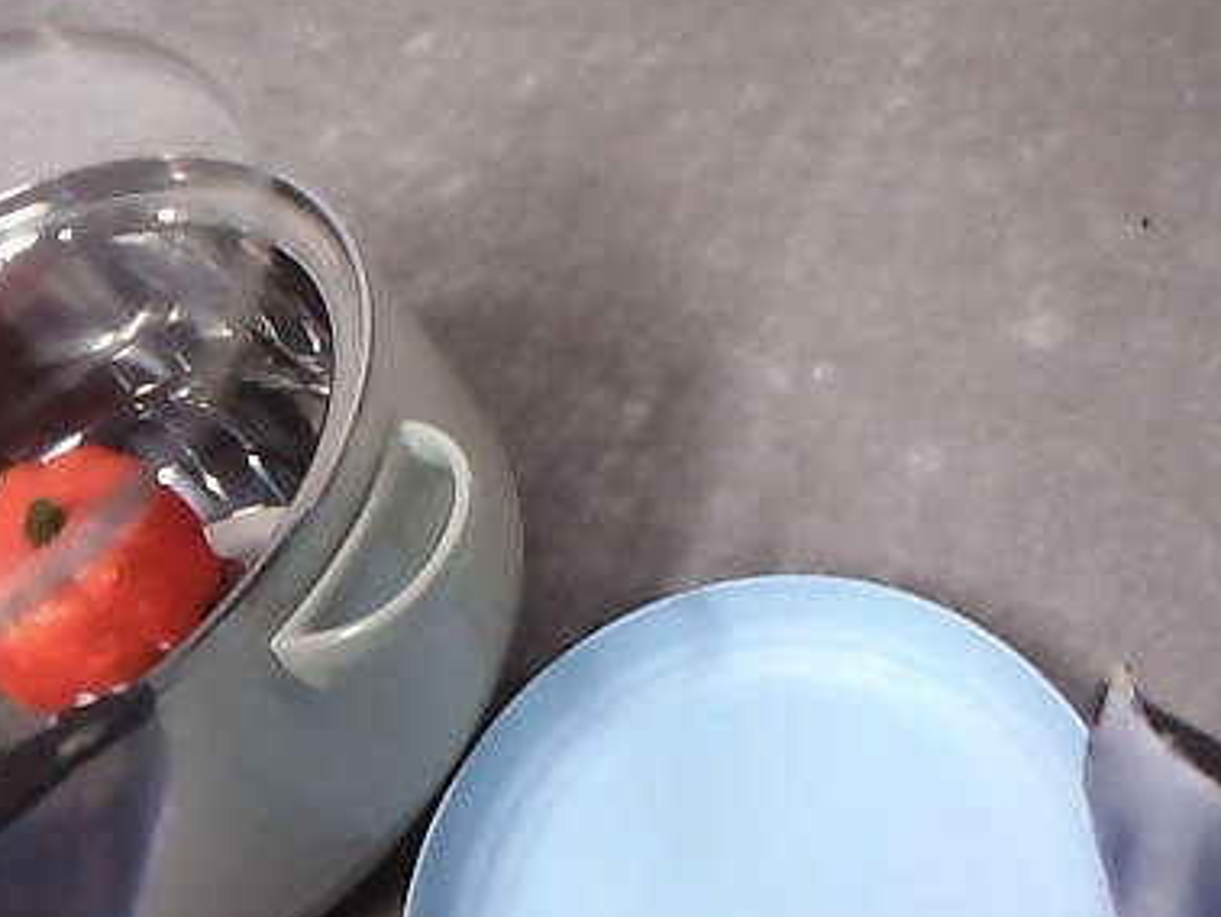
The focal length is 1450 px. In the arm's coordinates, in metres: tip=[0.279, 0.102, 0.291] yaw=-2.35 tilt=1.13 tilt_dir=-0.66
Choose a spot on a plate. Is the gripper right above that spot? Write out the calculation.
Plate: at (767, 912)
Going straight down, the gripper lands: below the image
Gap right in the image ≈ -0.029 m
Gap up in the image ≈ 0.105 m
Image right, in the arm's axes = (cos(yaw), sin(yaw)) = (cos(-2.35), sin(-2.35)) = (-0.703, -0.711)
Image up, in the arm's axes = (-sin(yaw), cos(yaw)) = (0.711, -0.703)
Move = gap right × image right + gap up × image up = -0.029 × (-0.703, -0.711) + 0.105 × (0.711, -0.703) = (0.095, -0.053) m
Goal = tip + move = (0.279, 0.102) + (0.095, -0.053) = (0.374, 0.049) m
Length of the move = √(0.095² + (-0.053)²) = 0.109 m
Lined up (within 0.02 m)? 0.109 ≥ 0.02, so no
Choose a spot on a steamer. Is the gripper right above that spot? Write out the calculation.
Steamer: at (395, 644)
Going straight down, the gripper lands: below the image
Gap right in the image ≈ -0.110 m
Gap up in the image ≈ 0.150 m
Image right, in the arm's axes = (cos(yaw), sin(yaw)) = (cos(-2.35), sin(-2.35)) = (-0.703, -0.711)
Image up, in the arm's axes = (-sin(yaw), cos(yaw)) = (0.711, -0.703)
Move = gap right × image right + gap up × image up = -0.110 × (-0.703, -0.711) + 0.150 × (0.711, -0.703) = (0.184, -0.027) m
Goal = tip + move = (0.279, 0.102) + (0.184, -0.027) = (0.463, 0.075) m
Length of the move = √(0.184² + (-0.027)²) = 0.186 m
Lined up (within 0.02 m)? 0.186 ≥ 0.02, so no
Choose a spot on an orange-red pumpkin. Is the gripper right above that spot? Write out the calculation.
Orange-red pumpkin: at (82, 586)
Going straight down, the gripper lands: below the image
Gap right in the image ≈ -0.207 m
Gap up in the image ≈ 0.183 m
Image right, in the arm's axes = (cos(yaw), sin(yaw)) = (cos(-2.35), sin(-2.35)) = (-0.703, -0.711)
Image up, in the arm's axes = (-sin(yaw), cos(yaw)) = (0.711, -0.703)
Move = gap right × image right + gap up × image up = -0.207 × (-0.703, -0.711) + 0.183 × (0.711, -0.703) = (0.276, 0.019) m
Goal = tip + move = (0.279, 0.102) + (0.276, 0.019) = (0.555, 0.121) m
Length of the move = √(0.276² + 0.019²) = 0.277 m
Lined up (within 0.02 m)? 0.277 ≥ 0.02, so no
